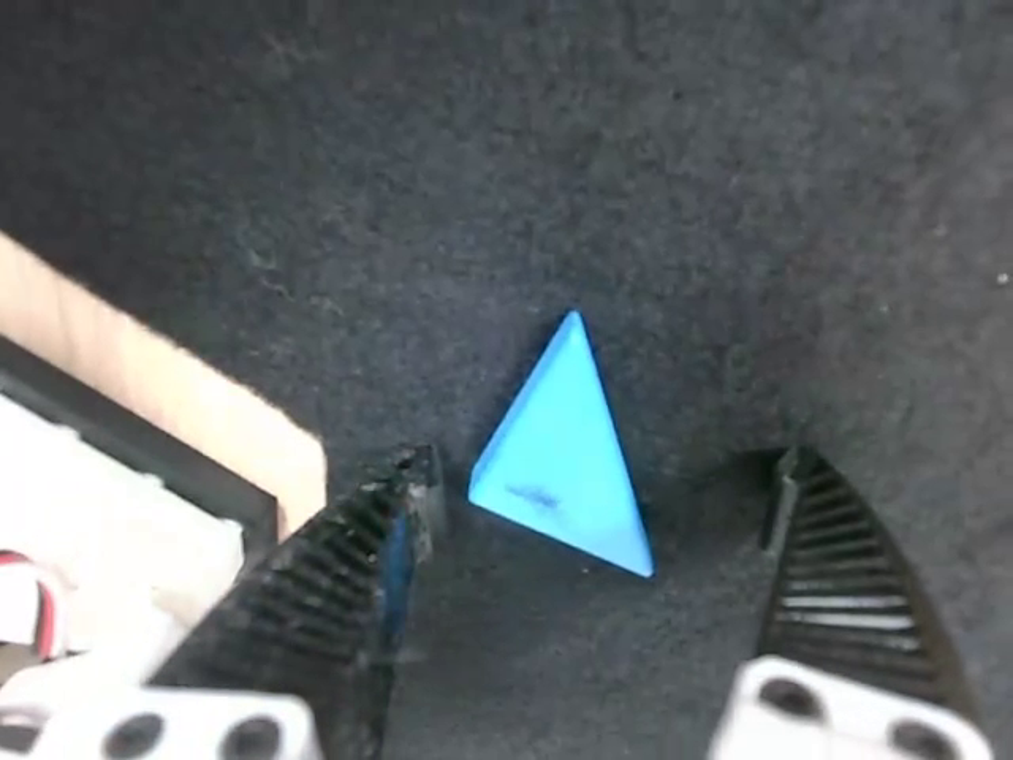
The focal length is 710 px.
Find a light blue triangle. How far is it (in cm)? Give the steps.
Pixel: (569, 459)
Endpoints: (468, 486), (617, 441)
Apparent size = sqrt((617 - 468)^2 + (486 - 441)^2) = 156 px
Physical size ≈ 2.7 cm
Distance from the camera = focal length * physical size / apparent size = 710 * 2.7 / 156 = 12.3 cm
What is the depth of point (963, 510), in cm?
11.9
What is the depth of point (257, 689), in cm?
7.9
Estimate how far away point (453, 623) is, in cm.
13.7
